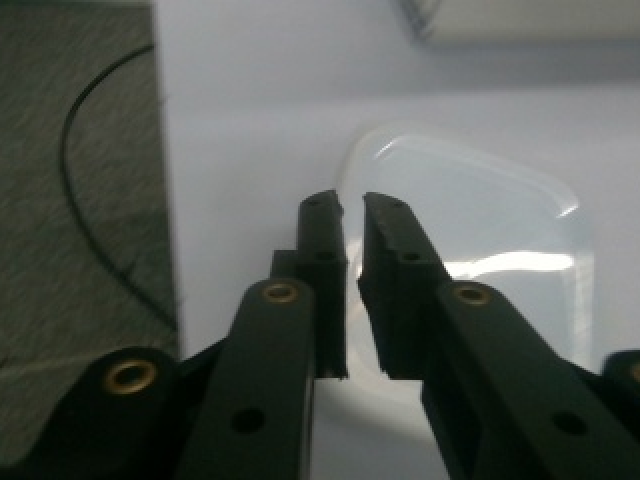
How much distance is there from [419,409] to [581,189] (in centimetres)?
17.9

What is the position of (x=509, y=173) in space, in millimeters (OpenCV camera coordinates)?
(116, -41, 264)

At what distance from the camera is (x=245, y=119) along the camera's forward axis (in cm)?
24.4

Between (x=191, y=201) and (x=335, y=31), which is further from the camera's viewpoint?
(x=335, y=31)

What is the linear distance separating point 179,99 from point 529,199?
0.697ft

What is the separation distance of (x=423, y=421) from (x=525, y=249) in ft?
0.375

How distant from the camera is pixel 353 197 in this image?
0.233m

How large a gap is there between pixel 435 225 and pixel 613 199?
0.421 ft

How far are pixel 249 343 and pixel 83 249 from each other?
0.998 metres

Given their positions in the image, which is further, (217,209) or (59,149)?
(59,149)

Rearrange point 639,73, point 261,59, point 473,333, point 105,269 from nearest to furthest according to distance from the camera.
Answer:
point 473,333, point 261,59, point 639,73, point 105,269

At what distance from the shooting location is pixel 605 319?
0.757 ft

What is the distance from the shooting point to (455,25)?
303mm

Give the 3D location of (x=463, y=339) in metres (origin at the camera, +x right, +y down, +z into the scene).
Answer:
(0.022, 0.015, 0.065)

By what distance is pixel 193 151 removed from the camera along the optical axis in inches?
9.07

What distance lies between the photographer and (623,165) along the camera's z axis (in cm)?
28.7

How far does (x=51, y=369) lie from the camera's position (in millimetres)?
824

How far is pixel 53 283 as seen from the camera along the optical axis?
0.889 meters

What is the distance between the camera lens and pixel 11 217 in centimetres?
92.7

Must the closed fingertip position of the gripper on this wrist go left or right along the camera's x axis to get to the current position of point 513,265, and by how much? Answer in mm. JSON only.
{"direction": "right", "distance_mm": 94}

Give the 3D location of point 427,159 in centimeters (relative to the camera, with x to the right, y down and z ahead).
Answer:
(6.3, -4.8, 25.6)

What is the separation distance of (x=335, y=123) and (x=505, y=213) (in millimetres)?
112

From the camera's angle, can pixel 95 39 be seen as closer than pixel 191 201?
No

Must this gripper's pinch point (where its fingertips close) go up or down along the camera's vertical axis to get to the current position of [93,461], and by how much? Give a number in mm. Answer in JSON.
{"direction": "down", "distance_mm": 18}

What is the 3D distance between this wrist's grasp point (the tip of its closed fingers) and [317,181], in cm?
13.0

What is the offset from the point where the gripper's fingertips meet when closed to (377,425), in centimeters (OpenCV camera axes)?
(1.4, 7.3, 7.2)

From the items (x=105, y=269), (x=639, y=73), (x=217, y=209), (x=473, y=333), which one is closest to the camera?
(x=473, y=333)
